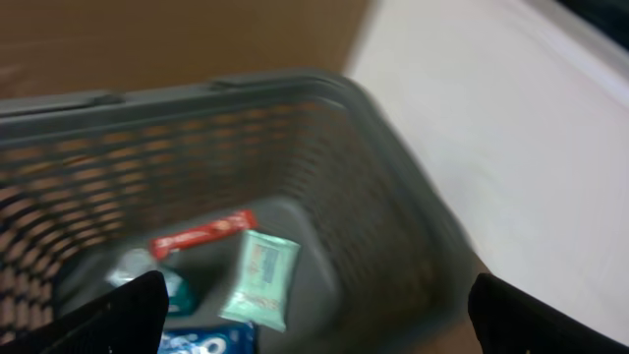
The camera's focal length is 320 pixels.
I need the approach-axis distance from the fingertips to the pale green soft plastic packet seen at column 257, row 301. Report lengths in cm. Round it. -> 25 centimetres
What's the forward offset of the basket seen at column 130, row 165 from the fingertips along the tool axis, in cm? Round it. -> 25 centimetres
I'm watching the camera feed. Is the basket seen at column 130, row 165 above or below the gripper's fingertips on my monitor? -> above
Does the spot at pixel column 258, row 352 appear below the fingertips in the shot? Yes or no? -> yes
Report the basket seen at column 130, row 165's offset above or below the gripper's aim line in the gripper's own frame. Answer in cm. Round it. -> 7 centimetres down
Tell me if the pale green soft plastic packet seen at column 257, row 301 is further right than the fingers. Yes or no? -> no
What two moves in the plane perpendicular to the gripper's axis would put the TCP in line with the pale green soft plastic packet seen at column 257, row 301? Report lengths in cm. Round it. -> 8 centimetres left and 27 centimetres down
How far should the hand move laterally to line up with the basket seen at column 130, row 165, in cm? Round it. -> 21 centimetres left
